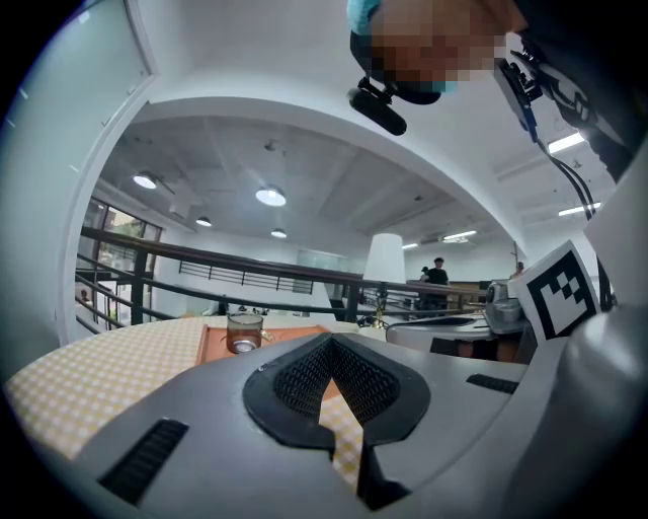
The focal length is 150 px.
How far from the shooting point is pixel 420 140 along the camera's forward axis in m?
1.035

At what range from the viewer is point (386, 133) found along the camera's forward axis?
3.271ft

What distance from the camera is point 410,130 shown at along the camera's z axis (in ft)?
3.295

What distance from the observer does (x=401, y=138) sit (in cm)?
100.1
